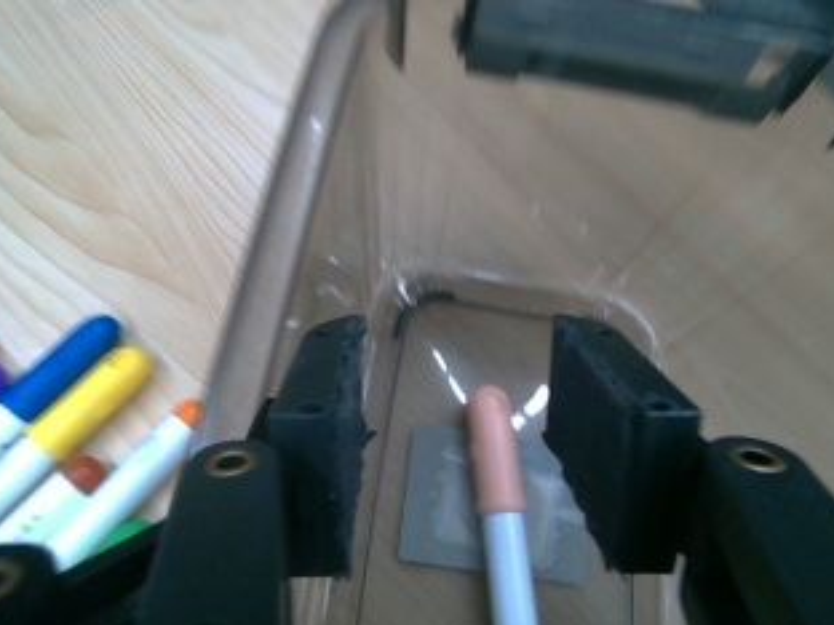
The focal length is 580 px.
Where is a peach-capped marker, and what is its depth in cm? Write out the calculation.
Position in the image: (159, 455)
Endpoints: (113, 471), (143, 501)
Size in the image = √((143 − 113)² + (501 − 471)²) = 42 px
Physical size ≈ 1.5 cm
Distance from the camera = focal length × physical size ÷ size in the image = 580 × 1.5 ÷ 42 = 20.7 cm
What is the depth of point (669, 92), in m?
0.169
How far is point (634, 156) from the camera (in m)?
0.195
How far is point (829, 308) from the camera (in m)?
0.271
